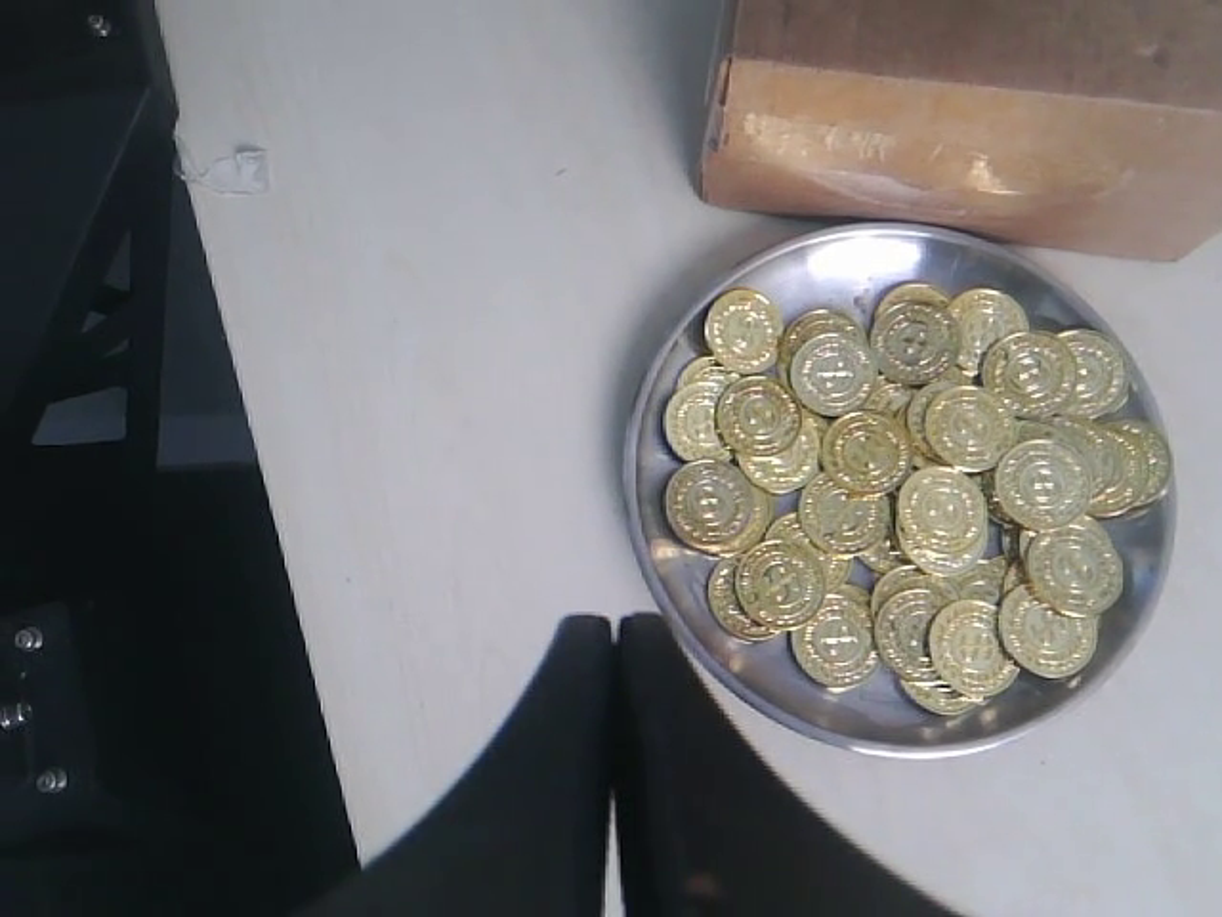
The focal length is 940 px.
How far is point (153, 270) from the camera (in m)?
0.454
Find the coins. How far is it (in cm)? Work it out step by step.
Pixel: (898, 469)
Edge pixels: (821, 452), (909, 452)
Size in the image = 909 - 821 = 88 px
True size ≈ 3.3 cm
Depth = focal length · true size / size in the image = 940 · 3.3 / 88 = 35.2 cm
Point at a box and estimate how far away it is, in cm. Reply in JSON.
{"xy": [957, 113], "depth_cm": 30.2}
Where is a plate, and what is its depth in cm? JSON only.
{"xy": [749, 671], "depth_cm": 35.2}
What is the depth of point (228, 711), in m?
0.372
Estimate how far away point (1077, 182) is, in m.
0.330
